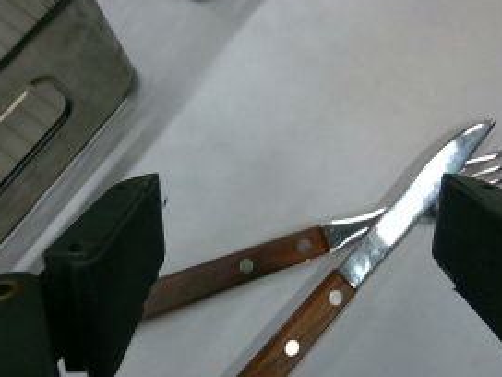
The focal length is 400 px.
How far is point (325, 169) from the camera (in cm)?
19.5
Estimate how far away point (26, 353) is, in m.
0.052
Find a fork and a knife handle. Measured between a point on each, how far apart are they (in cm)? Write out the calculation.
Fork: at (497, 167), depth ≈ 19.7 cm
Knife handle: at (272, 364), depth ≈ 16.8 cm
Offset in the image plane ≈ 13.9 cm
Depth offset = 19.7 - 16.8 = 2.9 cm
Total distance = √(offset in the image plane² + depth offset²) = √(13.9² + 2.9²) = 14.2 cm
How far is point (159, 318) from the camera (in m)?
0.177
